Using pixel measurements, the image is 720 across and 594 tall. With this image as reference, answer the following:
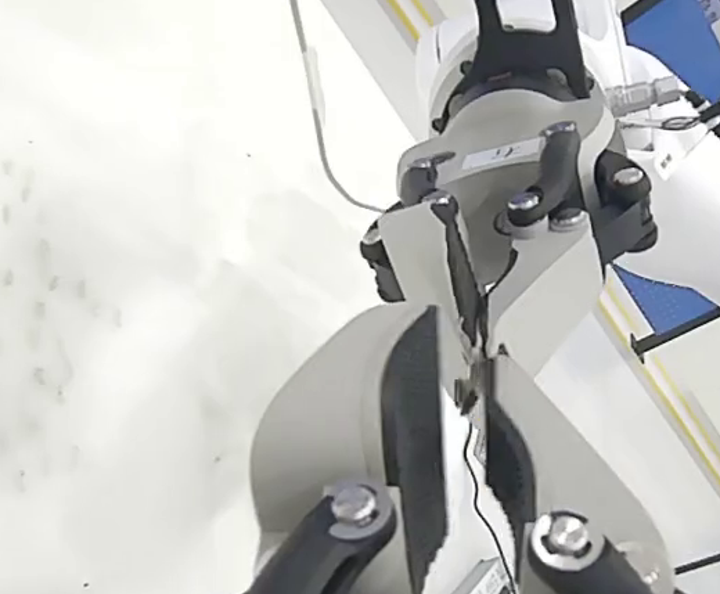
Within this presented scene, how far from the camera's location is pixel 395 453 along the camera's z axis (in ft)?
0.33

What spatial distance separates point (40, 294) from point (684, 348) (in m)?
3.77

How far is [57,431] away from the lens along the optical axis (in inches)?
10.60

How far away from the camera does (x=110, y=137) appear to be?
365 millimetres

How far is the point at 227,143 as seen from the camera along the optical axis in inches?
17.48

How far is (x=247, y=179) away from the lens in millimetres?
442

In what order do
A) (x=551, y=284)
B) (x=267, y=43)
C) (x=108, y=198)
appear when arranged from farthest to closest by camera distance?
(x=267, y=43), (x=108, y=198), (x=551, y=284)

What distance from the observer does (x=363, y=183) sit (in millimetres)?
567

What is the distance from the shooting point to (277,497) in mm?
94

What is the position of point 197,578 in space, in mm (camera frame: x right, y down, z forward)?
(-69, 119, 281)

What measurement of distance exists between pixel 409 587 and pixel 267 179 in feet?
1.30

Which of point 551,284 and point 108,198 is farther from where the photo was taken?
point 108,198

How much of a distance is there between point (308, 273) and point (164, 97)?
129 mm

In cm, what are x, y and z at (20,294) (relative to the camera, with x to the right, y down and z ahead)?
(-13.3, 0.0, 28.6)

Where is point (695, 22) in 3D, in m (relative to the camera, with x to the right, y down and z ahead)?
(1.349, -1.122, 2.595)

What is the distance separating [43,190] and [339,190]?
24.8 cm

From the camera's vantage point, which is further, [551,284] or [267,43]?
[267,43]

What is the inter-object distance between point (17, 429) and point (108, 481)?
39mm

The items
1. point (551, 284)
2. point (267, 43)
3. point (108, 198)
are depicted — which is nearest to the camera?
point (551, 284)

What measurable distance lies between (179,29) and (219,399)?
0.831 feet

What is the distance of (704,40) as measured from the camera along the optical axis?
2.60 metres

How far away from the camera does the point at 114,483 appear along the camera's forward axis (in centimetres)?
27.5
